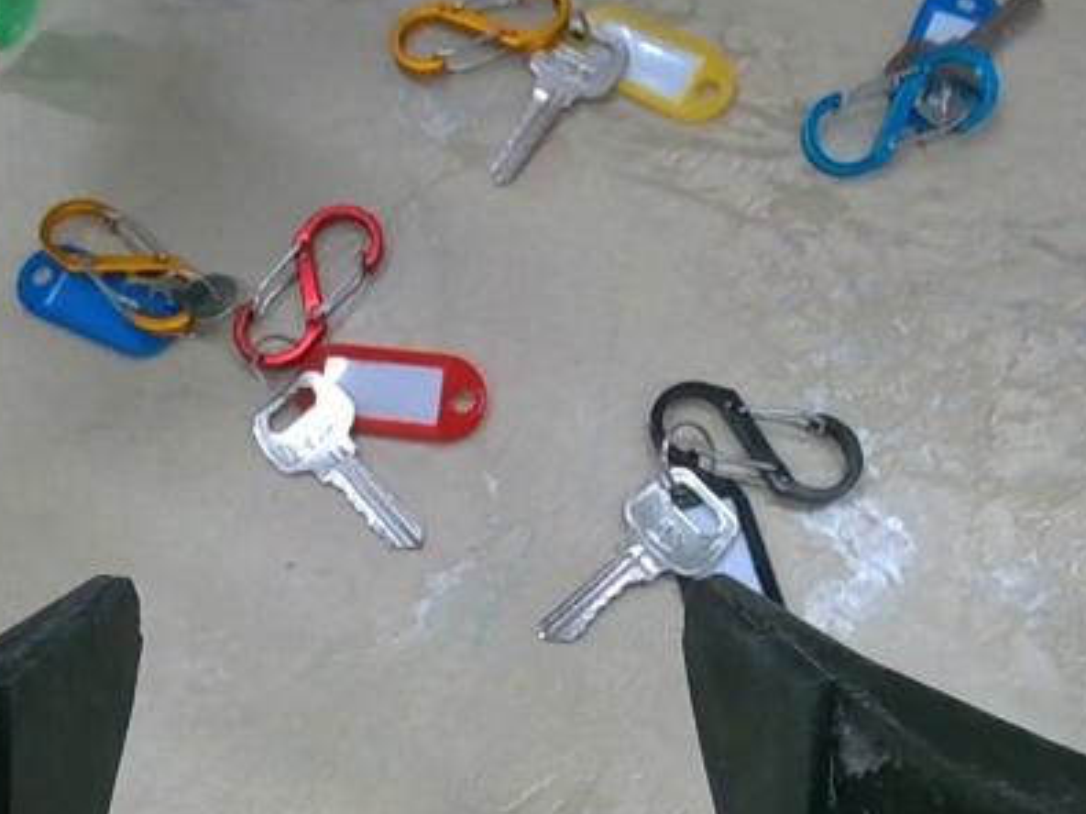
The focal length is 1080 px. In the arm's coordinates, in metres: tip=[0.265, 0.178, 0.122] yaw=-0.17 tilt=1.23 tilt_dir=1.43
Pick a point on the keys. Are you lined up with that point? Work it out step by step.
Keys: pixel (336, 449)
Where the gripper would land if lowered straight down: (453, 704)
Error right in the image ≈ -0.028 m
Error up in the image ≈ 0.063 m
Image right, in the arm's axes = (cos(yaw), sin(yaw)) = (cos(-0.17), sin(-0.17)) = (0.986, -0.169)
Image up, in the arm's axes = (-sin(yaw), cos(yaw)) = (0.169, 0.986)
Move = error right × image right + error up × image up = -0.028 × (0.986, -0.169) + 0.063 × (0.169, 0.986) = (-0.017, 0.067) m
New position = tip + move = (0.265, 0.178) + (-0.017, 0.067) = (0.248, 0.245) m
Distance to move = √((-0.017)² + 0.067²) = 0.069 m
Lined up (within 0.02 m)? 0.069 ≥ 0.02, so no
